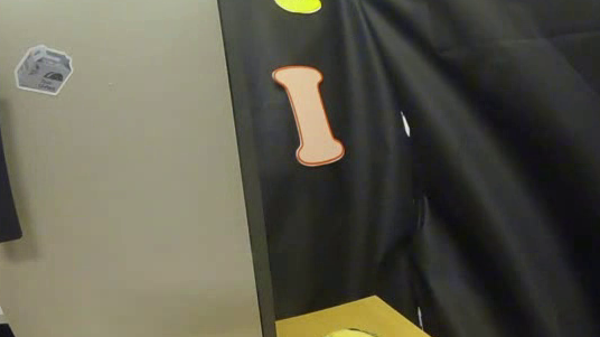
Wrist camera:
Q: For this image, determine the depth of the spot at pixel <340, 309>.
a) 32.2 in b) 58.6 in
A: a
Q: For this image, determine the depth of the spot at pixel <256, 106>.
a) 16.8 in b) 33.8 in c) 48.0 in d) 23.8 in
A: b
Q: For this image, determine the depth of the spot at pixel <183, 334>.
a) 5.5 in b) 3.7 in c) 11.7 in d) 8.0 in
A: c
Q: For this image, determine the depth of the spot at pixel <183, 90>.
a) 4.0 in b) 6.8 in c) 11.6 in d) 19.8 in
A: c
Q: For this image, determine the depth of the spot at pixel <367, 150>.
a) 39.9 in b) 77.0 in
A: a
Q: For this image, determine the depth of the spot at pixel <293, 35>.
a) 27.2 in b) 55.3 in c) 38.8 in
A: c
